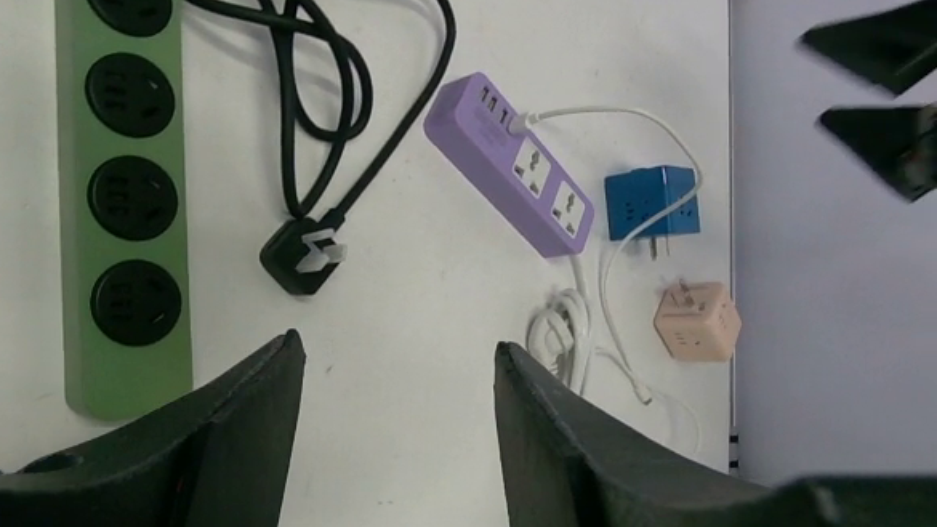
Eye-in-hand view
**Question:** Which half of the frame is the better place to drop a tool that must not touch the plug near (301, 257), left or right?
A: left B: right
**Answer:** B

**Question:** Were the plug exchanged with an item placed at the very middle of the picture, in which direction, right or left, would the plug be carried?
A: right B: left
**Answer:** A

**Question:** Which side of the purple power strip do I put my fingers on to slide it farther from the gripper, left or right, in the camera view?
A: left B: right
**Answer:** A

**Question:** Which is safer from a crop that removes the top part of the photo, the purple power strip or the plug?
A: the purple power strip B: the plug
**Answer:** B

